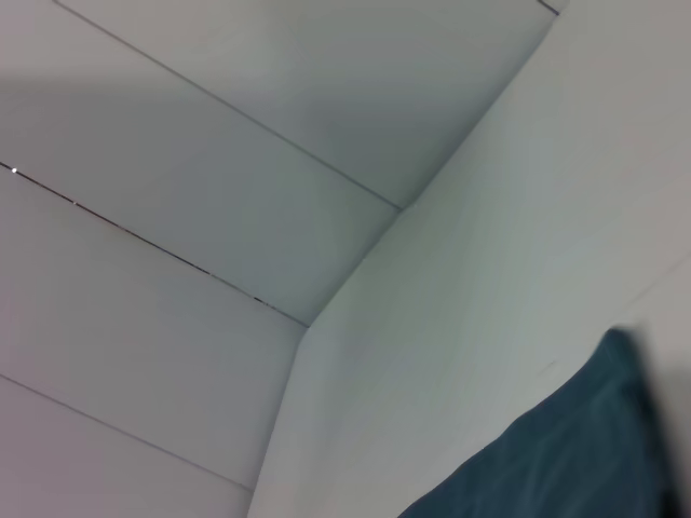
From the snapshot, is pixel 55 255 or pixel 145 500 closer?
pixel 145 500

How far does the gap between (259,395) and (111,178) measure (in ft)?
1.571

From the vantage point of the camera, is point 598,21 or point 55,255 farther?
point 55,255

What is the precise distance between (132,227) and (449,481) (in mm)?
913

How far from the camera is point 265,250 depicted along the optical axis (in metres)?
1.247

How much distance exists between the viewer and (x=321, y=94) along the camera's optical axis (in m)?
1.036

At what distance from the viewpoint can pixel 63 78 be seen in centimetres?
109.5

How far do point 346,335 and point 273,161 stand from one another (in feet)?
1.062

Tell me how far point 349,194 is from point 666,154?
693 millimetres

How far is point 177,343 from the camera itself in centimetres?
118.8

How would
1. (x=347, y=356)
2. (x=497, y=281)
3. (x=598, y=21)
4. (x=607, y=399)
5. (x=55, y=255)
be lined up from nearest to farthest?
1. (x=607, y=399)
2. (x=497, y=281)
3. (x=598, y=21)
4. (x=347, y=356)
5. (x=55, y=255)

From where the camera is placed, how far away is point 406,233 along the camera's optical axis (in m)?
1.048

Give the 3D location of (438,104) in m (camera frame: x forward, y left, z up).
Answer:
(1.009, -0.133, 0.243)

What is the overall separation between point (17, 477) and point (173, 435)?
0.768 ft

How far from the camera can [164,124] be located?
3.661 feet

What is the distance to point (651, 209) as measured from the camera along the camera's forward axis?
47.5 centimetres

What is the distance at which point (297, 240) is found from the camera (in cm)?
122.0

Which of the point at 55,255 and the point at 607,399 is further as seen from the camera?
the point at 55,255

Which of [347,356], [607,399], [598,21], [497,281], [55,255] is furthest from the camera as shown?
[55,255]

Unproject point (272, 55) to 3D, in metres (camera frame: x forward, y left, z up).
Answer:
(1.012, 0.123, 0.318)

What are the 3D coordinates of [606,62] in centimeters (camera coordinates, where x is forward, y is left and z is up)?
(68.3, -26.2, 20.7)

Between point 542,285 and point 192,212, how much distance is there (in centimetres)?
80.6

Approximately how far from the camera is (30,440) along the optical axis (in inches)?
38.43
